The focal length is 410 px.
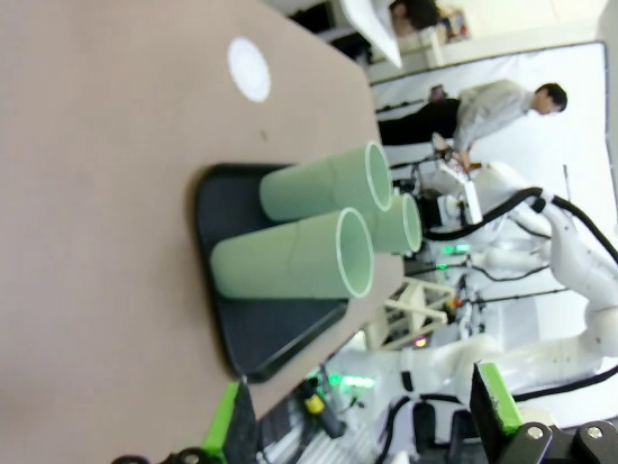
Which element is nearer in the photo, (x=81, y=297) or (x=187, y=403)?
(x=81, y=297)

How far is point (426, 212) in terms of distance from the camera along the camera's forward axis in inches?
29.54

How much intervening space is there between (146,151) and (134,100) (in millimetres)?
53

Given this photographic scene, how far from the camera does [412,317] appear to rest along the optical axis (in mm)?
1948

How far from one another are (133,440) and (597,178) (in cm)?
400.8

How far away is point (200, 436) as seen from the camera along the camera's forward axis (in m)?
0.383

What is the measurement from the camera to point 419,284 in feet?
7.038

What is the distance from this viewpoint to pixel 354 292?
14.71 inches

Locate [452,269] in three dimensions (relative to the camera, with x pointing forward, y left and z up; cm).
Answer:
(235.6, -85.9, -22.4)

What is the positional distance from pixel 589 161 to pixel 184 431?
3.810 m

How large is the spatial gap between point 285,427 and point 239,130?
0.556 m

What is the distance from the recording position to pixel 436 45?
2.878 m

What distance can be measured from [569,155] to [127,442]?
12.158ft

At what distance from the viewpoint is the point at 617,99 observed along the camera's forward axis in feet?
10.563

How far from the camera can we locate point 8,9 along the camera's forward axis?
0.780 ft

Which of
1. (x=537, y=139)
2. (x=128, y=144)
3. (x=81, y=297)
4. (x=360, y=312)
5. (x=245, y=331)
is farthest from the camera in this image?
(x=537, y=139)

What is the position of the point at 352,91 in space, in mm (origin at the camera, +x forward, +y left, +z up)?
(934, -101, 335)

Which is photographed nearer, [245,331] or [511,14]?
[245,331]

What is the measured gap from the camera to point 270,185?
53.1cm

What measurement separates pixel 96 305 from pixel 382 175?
1.215ft

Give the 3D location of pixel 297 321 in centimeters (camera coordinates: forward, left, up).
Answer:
(58.2, 1.8, -12.9)

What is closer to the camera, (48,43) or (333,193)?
(48,43)

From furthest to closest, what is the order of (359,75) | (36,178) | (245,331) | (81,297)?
(359,75) → (245,331) → (81,297) → (36,178)
